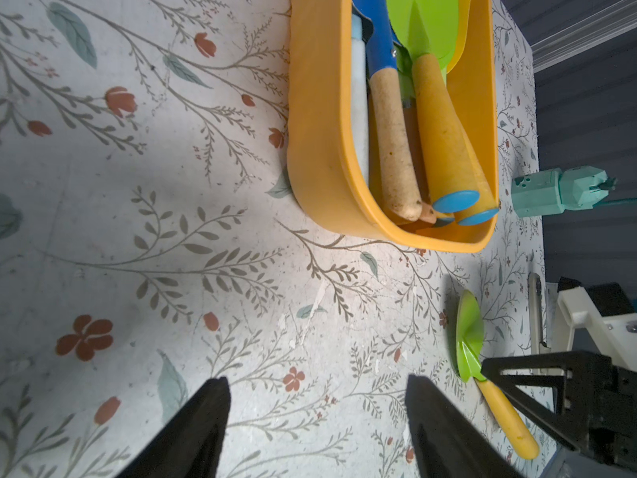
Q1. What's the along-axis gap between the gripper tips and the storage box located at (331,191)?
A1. 6.2 centimetres

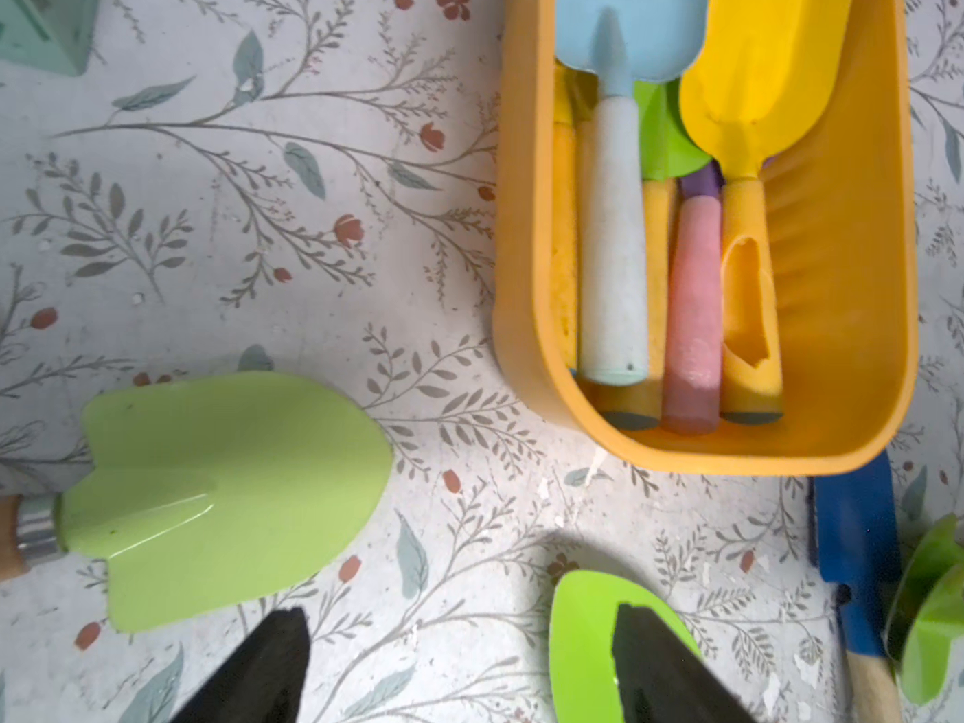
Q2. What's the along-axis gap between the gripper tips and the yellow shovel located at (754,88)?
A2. 18.5 centimetres

